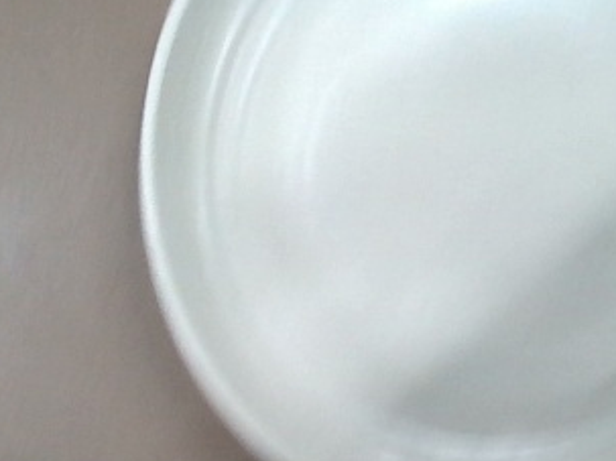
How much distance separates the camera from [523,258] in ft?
0.731

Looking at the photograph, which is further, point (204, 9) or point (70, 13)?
point (70, 13)

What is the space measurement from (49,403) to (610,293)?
16.3cm

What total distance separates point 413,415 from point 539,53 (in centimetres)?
10.8

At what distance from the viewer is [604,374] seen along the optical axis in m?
0.225

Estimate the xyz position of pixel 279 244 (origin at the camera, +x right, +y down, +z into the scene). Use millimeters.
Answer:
(-7, 4, 217)

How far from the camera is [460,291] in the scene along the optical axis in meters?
0.222

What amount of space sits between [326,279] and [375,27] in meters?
0.069

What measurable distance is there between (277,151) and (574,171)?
84 millimetres

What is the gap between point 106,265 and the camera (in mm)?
222

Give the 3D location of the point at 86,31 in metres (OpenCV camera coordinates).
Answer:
(-0.057, -0.051, 0.220)

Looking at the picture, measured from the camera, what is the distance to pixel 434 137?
0.722ft

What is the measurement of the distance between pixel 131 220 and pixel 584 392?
139mm

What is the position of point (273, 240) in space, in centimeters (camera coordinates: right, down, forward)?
(-0.9, 0.3, 21.6)

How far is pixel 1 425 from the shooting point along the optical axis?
22.2 cm

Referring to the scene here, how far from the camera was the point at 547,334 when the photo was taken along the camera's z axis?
224 millimetres

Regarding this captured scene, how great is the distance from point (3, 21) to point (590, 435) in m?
0.197

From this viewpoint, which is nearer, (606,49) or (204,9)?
(204,9)

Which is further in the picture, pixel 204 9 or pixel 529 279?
pixel 529 279

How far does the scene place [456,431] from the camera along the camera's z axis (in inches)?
8.75

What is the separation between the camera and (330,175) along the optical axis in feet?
0.717
